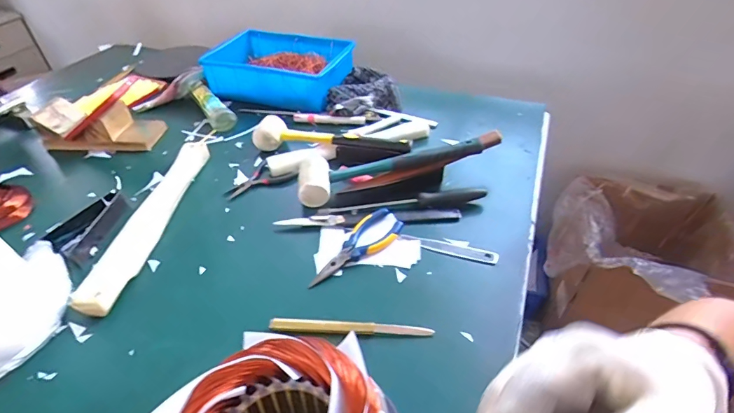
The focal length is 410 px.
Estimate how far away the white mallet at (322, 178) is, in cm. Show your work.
Edges: (298, 199), (498, 131)
Physical span parallel to the image plane ≈ 33.0 cm
Span in the image = √((498 − 298)² + (199 − 131)²) = 211 px
Distance = focal length × physical span / span in the image = 410 × 33.0 / 211 = 64.1 cm
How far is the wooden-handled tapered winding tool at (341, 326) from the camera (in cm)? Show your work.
Edges: (269, 324), (435, 333)
Physical span parallel to the image plane ≈ 18.9 cm
Span in the image = √((435 − 269)² + (333 − 324)²) = 166 px
Distance = focal length × physical span / span in the image = 410 × 18.9 / 166 = 46.7 cm
